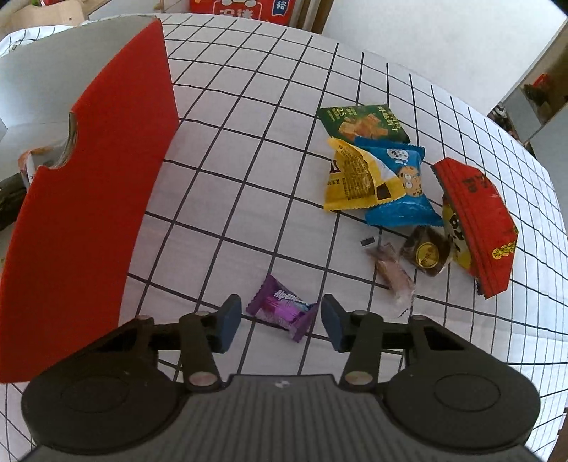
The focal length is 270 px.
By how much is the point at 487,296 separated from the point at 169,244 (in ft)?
0.721

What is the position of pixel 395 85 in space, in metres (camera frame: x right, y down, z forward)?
(0.147, -0.196, 0.280)

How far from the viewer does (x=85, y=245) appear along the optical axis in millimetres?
106

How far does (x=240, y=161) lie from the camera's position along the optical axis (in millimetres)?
202

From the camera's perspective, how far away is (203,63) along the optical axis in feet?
0.791

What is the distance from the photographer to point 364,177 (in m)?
0.175

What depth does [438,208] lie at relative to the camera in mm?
220

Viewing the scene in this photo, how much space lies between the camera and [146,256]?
0.166m

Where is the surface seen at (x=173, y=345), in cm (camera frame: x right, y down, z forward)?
(-3.9, 3.9, 8.4)

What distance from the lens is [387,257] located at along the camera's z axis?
184 mm

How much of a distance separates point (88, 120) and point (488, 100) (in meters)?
1.288

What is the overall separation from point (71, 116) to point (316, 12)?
35.21 inches

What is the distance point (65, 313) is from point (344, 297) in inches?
6.68

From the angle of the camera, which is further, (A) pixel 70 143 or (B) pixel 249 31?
(B) pixel 249 31

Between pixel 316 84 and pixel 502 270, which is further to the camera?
pixel 316 84

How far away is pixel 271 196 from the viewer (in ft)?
0.643

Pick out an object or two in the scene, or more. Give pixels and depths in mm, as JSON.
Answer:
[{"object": "red box", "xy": [88, 198], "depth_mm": 104}, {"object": "purple candy", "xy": [282, 307], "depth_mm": 164}]

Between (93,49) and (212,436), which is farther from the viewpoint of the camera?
(93,49)
